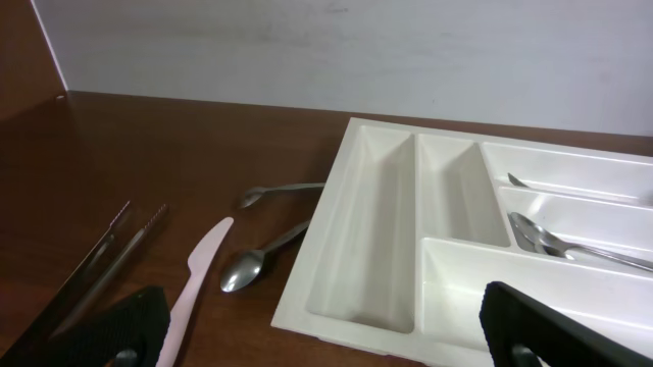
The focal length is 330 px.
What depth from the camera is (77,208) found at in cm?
36.4

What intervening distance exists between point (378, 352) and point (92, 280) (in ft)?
0.83

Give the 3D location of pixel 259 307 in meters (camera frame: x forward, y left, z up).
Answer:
(0.273, 0.056, -0.102)

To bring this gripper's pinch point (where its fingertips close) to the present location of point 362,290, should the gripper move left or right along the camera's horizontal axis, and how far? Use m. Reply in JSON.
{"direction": "right", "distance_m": 0.032}

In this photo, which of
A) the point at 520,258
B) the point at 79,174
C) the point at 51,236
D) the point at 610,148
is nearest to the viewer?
the point at 520,258

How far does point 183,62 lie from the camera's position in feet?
1.96

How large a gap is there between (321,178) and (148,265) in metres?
0.22

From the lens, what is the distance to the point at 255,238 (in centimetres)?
33.8

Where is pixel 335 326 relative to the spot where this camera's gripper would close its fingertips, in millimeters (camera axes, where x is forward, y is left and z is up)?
(114, -6, -56)

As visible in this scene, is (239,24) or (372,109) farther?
(372,109)

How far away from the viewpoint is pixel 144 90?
0.63 m

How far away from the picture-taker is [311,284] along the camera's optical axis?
0.23 metres

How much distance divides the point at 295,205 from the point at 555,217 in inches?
11.35

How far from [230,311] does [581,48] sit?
0.63 meters

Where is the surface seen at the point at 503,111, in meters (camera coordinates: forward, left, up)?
(0.588, -0.314, 0.130)

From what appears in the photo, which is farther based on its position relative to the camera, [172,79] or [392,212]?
[172,79]

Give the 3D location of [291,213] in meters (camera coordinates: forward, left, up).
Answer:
(0.372, 0.041, -0.033)

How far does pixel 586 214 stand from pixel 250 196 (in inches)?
14.64

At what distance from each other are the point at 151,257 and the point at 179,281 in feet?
0.15

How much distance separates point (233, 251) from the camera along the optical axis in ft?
1.06

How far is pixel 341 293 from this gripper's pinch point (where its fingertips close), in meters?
0.20

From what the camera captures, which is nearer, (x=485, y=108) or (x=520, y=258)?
(x=520, y=258)

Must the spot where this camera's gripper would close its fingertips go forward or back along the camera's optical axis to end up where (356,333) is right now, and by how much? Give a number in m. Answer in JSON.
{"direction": "forward", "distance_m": 0.110}

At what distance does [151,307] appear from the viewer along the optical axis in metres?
0.09

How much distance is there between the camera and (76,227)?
0.34 m

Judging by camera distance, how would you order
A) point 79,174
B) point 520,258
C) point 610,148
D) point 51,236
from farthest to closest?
point 610,148 > point 79,174 > point 51,236 > point 520,258

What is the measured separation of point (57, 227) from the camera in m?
0.34
